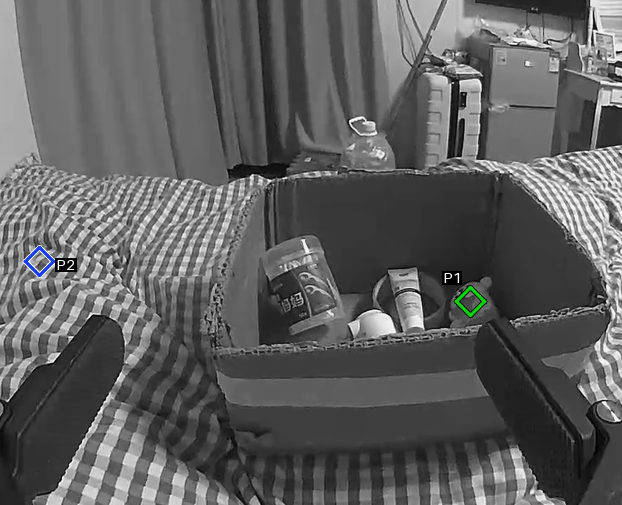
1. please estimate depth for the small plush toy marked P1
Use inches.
15.8
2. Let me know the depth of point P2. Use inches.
16.2
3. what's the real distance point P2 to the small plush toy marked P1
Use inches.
18.1
